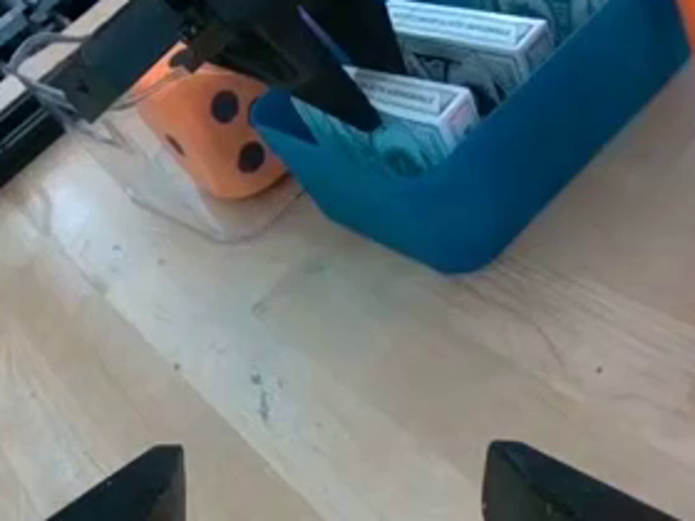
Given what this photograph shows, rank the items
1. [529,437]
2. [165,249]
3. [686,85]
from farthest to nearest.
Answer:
[165,249], [686,85], [529,437]

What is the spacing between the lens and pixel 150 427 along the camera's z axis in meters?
0.37

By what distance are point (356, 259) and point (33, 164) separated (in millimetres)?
337

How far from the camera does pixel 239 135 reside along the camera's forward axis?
42.3cm

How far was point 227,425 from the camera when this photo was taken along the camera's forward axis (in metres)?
0.35

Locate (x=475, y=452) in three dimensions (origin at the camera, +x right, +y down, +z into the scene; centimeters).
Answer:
(4.6, 7.1, 29.6)

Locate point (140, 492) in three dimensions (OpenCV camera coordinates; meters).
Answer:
(-0.022, 0.025, 0.083)

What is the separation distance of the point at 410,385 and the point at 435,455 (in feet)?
0.12

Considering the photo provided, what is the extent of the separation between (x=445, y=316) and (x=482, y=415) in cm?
5.4

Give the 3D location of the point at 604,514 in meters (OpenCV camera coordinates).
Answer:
(0.025, 0.026, 0.081)

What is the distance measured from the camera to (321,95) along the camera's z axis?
32.2cm

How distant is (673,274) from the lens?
320 mm

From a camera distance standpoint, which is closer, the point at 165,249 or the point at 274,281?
the point at 274,281

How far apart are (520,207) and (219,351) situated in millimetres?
153

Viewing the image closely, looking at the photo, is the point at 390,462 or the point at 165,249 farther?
the point at 165,249

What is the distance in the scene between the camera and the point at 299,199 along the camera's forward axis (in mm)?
444

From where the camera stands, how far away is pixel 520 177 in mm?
344

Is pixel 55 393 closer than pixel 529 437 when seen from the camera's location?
No

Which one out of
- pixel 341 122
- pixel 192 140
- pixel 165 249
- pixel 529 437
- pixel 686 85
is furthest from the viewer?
pixel 165 249

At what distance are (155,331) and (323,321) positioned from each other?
100mm

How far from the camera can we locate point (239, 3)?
288 millimetres

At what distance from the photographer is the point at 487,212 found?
1.115ft

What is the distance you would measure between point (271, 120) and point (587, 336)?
0.588 ft
